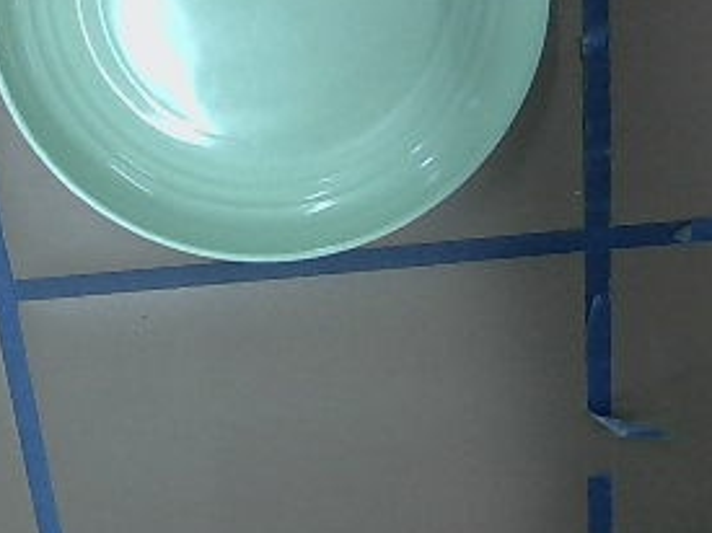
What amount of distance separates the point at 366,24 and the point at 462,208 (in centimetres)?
8.6

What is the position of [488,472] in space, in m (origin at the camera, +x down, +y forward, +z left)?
(0.087, 0.533, -0.055)

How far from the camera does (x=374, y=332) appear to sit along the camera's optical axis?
0.500 meters

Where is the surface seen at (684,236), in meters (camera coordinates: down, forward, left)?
(-0.013, 0.488, -0.127)

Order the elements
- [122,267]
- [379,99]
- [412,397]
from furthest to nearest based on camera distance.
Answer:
[412,397] → [122,267] → [379,99]

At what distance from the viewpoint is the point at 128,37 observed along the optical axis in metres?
0.432

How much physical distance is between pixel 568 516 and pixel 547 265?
0.400 feet

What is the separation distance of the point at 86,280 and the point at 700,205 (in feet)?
0.798

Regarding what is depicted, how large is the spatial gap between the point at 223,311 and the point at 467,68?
141mm

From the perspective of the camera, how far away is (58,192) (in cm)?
46.3

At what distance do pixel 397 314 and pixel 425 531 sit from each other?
0.109 metres

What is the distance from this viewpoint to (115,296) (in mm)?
486

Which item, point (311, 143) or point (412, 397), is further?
point (412, 397)

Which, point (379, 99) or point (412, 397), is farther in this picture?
point (412, 397)

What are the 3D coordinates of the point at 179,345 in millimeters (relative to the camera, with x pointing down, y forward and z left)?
(33, 498, 73)

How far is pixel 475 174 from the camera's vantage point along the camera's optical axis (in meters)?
0.470

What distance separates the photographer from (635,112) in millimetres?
463

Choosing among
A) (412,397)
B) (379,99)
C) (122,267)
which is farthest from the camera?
(412,397)

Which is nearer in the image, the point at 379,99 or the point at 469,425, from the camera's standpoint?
the point at 379,99

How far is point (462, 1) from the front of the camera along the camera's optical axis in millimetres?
432

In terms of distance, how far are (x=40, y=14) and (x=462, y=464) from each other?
26.1 cm

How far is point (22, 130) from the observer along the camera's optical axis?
0.451 m

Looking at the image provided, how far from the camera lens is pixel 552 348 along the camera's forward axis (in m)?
0.507
